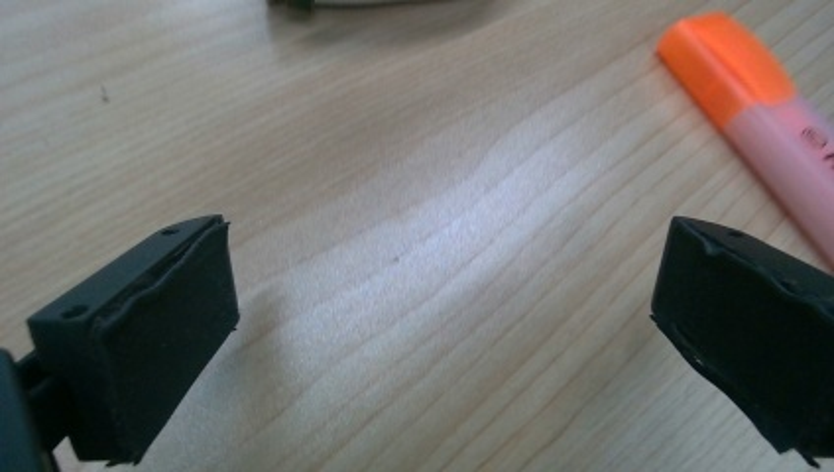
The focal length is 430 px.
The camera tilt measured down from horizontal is 65°.
